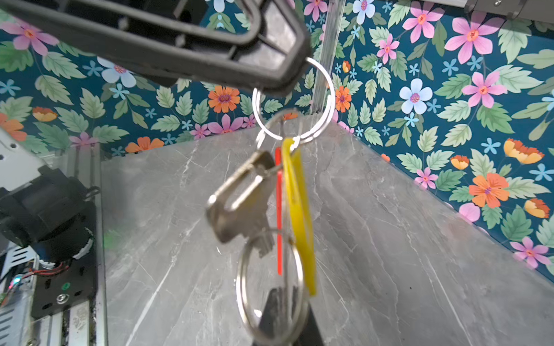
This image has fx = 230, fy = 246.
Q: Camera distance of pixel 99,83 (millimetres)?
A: 571 mm
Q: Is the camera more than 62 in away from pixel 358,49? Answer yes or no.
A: no
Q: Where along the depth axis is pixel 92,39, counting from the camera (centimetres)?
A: 6.6 cm
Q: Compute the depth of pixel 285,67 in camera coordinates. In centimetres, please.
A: 5.9 cm
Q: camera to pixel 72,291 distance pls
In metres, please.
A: 0.360 m
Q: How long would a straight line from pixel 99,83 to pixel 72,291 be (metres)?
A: 0.443 m
